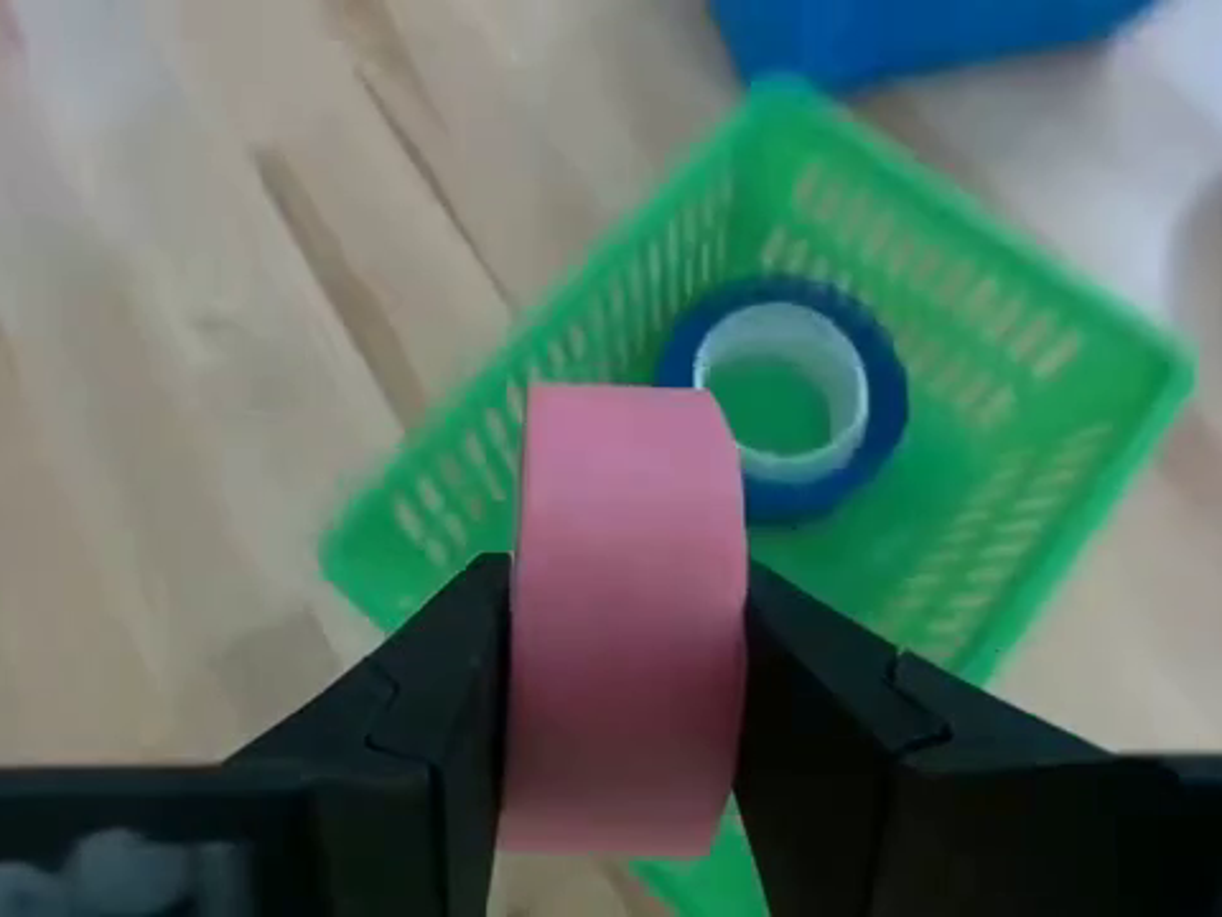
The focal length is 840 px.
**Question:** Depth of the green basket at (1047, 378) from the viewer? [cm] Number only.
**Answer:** 19.3

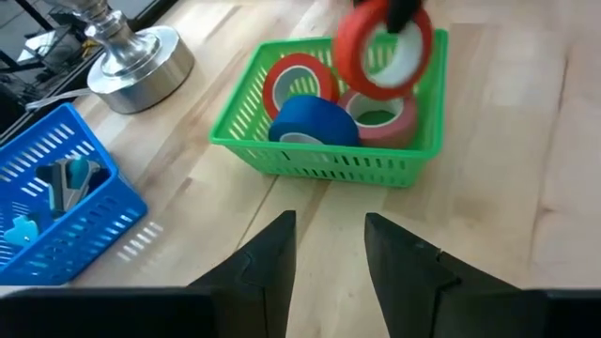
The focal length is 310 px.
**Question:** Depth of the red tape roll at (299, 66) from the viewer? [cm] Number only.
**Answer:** 24.2

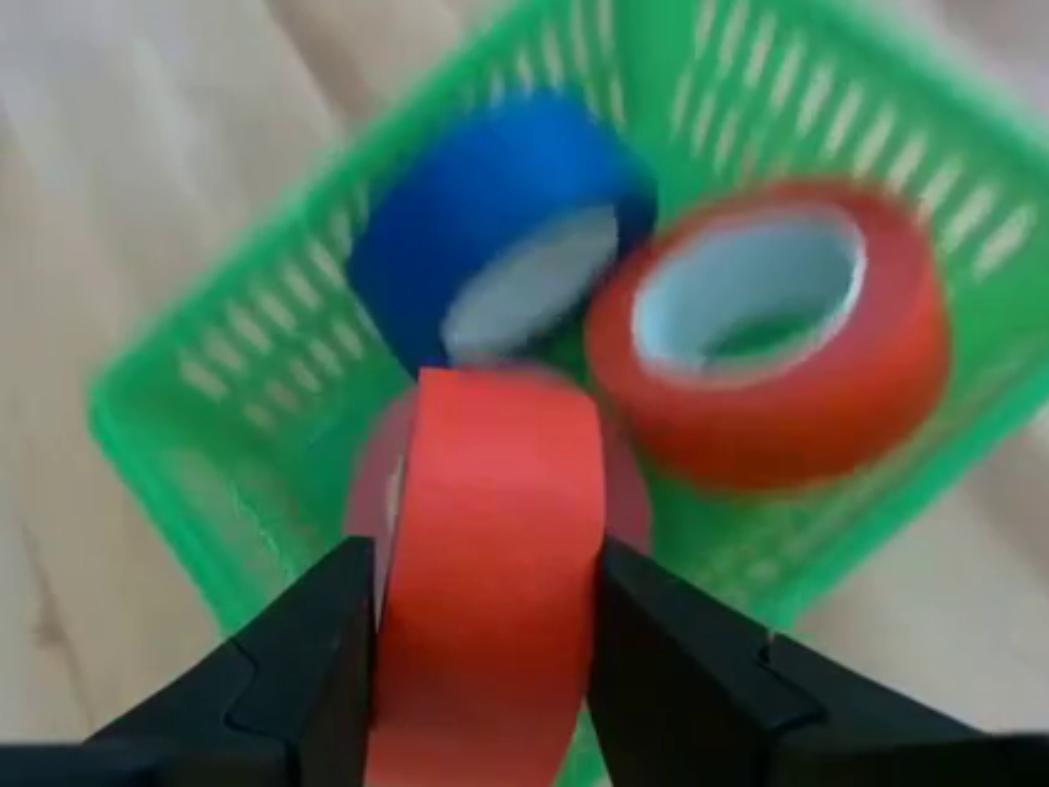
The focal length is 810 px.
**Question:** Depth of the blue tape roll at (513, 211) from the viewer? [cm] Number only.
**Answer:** 14.7

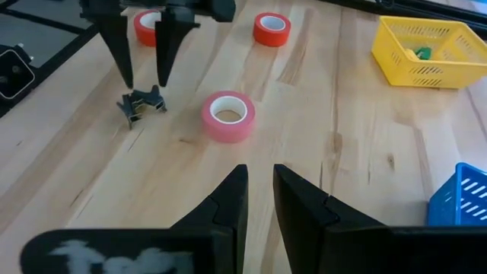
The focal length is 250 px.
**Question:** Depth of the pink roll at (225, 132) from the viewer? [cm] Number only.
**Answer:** 27.4

